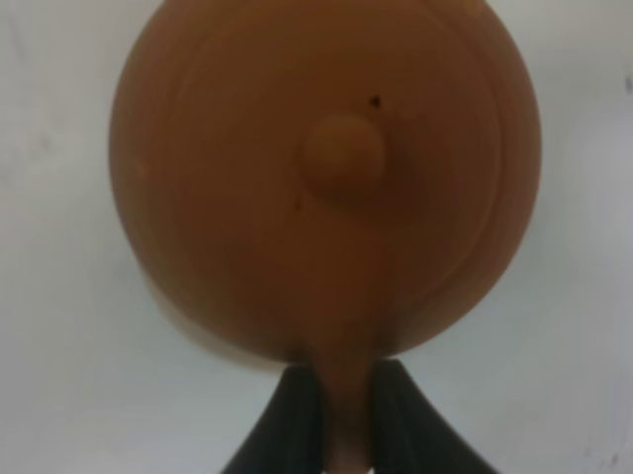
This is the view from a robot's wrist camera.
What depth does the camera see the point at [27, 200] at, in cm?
20.0 cm
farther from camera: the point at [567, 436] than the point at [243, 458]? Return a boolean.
True
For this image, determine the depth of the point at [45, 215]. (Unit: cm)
20.1 cm
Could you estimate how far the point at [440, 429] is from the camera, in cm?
9.0 cm
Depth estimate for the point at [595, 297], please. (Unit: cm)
23.1 cm
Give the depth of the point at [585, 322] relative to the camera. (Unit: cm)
23.2 cm
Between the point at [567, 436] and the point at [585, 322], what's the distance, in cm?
4.7 cm
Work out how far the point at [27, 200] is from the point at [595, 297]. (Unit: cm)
20.9 cm
